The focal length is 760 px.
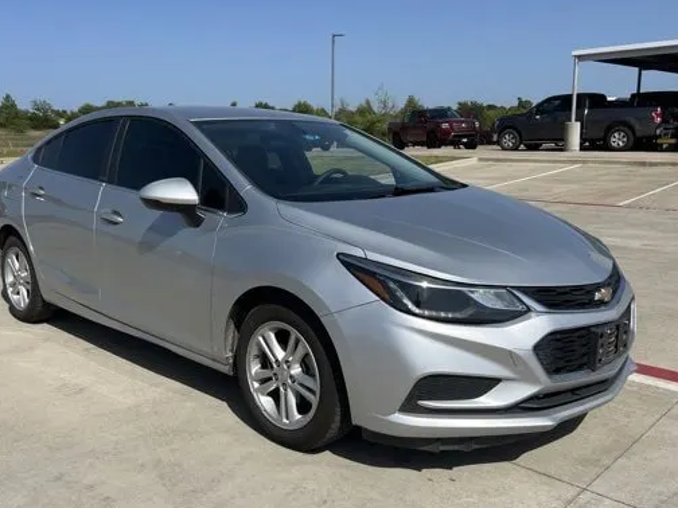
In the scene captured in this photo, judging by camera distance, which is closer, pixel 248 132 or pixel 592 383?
pixel 592 383

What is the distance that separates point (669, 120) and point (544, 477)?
22659mm

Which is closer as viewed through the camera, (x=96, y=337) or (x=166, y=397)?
(x=166, y=397)

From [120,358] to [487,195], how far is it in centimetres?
251

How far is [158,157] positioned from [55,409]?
1.52m

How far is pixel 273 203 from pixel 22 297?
2.82 meters

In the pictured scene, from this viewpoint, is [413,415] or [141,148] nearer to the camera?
[413,415]

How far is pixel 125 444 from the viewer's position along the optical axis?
3663 millimetres

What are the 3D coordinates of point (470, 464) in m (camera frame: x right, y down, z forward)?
(0.60, 0.97, 3.53)

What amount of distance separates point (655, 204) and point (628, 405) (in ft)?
31.2

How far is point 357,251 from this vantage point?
330cm

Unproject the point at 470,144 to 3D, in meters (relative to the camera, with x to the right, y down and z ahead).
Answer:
(4.88, -4.09, 28.71)

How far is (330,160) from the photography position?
454cm

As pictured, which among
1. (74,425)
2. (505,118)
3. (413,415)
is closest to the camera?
(413,415)

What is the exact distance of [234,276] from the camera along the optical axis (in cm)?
369

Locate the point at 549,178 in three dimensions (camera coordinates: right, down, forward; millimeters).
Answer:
(4875, -1762, 17914)

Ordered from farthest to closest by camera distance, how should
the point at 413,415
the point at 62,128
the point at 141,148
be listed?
the point at 62,128 > the point at 141,148 > the point at 413,415

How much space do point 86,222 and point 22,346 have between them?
1.09 metres

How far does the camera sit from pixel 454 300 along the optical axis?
314 centimetres

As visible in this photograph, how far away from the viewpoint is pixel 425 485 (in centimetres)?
332

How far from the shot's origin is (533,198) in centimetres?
1409

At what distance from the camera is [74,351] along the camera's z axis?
16.4 ft

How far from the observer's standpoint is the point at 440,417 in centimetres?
317
